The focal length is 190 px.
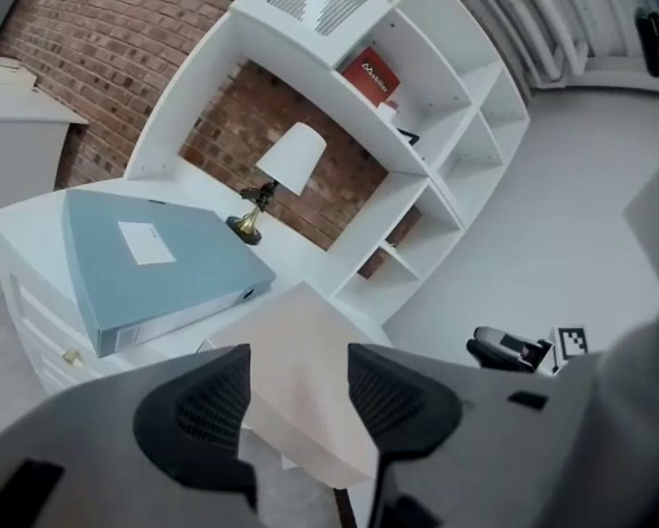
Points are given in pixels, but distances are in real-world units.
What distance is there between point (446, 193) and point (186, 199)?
0.843 meters

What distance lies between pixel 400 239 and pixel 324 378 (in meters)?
0.798

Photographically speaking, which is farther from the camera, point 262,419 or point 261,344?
point 261,344

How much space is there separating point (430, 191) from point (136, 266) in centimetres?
74.5

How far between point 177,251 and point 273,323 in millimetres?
177

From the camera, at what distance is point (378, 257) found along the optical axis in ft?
3.331

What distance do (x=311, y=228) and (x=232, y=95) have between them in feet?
2.068

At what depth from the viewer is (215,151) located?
59.7 cm

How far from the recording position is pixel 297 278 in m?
0.623

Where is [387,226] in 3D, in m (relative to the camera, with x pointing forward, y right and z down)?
(0.600, 0.181, -0.115)

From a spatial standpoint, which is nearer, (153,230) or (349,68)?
(153,230)

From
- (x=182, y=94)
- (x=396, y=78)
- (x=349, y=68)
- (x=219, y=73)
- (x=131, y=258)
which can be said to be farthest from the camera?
(x=396, y=78)

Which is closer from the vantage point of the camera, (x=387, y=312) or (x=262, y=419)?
(x=262, y=419)

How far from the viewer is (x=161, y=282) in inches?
7.01

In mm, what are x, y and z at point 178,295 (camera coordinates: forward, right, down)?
(187, -173, 39)

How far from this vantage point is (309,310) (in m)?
0.372

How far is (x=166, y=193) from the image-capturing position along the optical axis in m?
0.426

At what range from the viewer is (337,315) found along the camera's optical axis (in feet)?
1.480

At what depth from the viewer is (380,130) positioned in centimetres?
48.6

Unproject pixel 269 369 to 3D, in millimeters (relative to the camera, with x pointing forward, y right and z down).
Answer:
(196, -63, 116)

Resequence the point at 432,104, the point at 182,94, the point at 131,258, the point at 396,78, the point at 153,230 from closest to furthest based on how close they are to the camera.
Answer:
the point at 131,258 → the point at 153,230 → the point at 182,94 → the point at 396,78 → the point at 432,104

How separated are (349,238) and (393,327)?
26.61 inches

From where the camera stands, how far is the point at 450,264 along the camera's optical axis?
3.358ft
